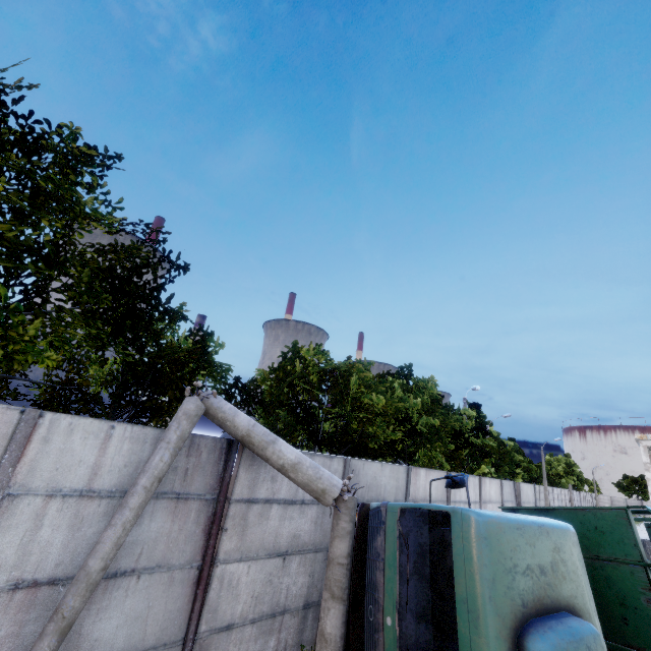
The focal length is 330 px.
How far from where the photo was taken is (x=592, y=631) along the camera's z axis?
3.65 meters

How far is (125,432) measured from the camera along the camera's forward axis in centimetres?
471

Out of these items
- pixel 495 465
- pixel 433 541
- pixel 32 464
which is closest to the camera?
pixel 32 464

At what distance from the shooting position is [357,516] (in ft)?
19.6

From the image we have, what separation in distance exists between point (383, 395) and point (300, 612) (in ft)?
29.1

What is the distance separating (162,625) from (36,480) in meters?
2.77

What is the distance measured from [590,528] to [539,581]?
1674 mm

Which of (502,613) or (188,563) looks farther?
(188,563)

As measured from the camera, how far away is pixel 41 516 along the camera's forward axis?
3.95 m

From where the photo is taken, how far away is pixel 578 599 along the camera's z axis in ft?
13.2

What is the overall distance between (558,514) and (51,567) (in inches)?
289

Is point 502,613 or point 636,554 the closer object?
point 502,613

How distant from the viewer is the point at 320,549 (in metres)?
6.76

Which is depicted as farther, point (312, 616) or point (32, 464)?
point (312, 616)

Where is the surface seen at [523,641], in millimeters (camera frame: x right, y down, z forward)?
(2159, 3447, 3553)

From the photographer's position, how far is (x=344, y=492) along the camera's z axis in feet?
19.2

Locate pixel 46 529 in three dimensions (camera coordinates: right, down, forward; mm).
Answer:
(-3403, 2485, 3967)

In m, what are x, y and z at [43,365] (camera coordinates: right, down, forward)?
(-5.42, 0.77, 6.25)

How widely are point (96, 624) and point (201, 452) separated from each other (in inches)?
90.4

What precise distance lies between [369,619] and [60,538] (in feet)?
14.3

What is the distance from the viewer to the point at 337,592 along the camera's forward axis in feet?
16.9

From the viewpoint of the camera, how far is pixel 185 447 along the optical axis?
5277 mm

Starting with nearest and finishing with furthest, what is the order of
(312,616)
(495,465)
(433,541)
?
(433,541)
(312,616)
(495,465)
